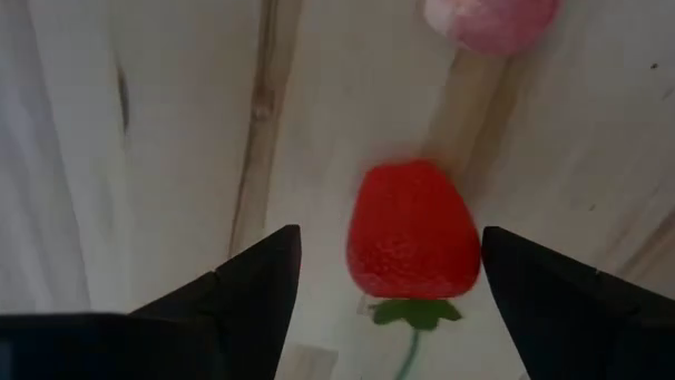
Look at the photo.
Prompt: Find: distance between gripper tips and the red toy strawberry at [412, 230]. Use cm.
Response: 1.3 centimetres

